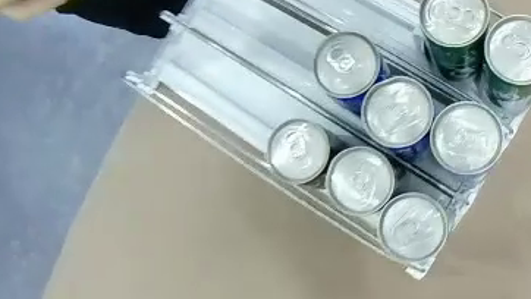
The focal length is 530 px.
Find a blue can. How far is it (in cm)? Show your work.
Position in the image: (348, 62)
Opposite edges: (329, 93), (368, 40)
Apparent size = √((368 - 329)² + (93 - 40)²) = 66 px
Actual size ≈ 4.9 cm
Distance = focal length × actual size / apparent size = 530 × 4.9 / 66 = 39.3 cm
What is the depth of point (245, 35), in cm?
55.1
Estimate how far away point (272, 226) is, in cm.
53.8
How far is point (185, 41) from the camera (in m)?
0.567
